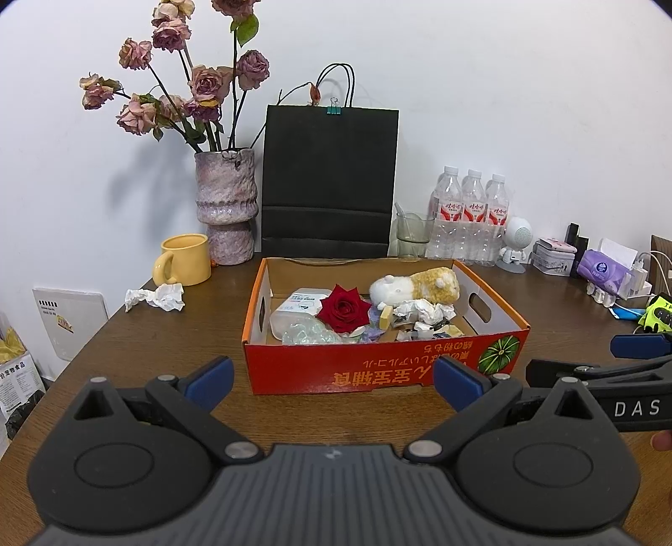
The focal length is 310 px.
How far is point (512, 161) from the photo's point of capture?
650mm

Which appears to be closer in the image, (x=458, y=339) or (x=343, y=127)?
(x=458, y=339)

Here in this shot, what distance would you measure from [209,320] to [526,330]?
17.14 inches

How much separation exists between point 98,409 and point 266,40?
2.442ft

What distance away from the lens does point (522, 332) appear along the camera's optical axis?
32.0 cm

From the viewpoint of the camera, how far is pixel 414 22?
51.5 cm

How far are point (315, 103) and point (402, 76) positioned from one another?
0.219 m

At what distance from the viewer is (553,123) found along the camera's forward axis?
23.55 inches

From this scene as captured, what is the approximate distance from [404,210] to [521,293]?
1.078ft

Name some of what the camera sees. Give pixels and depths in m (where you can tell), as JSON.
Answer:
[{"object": "crumpled tissue", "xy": [156, 297], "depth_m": 0.467}, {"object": "red cardboard box", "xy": [378, 370], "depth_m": 0.314}, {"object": "glass", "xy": [414, 233]}, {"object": "yellow mug", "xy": [185, 261], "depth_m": 0.523}, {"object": "black paper bag", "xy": [330, 181], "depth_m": 0.573}, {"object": "clear plastic tub", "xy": [294, 315]}]

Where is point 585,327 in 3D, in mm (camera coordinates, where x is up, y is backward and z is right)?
(-89, -450, 477)

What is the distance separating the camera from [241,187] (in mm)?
578

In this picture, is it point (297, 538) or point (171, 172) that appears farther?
point (171, 172)

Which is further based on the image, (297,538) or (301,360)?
(301,360)

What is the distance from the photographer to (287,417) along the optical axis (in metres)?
0.293

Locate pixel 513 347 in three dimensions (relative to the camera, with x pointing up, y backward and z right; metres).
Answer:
(-0.081, -0.328, 0.214)

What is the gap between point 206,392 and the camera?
11.1 cm

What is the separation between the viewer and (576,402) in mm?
70
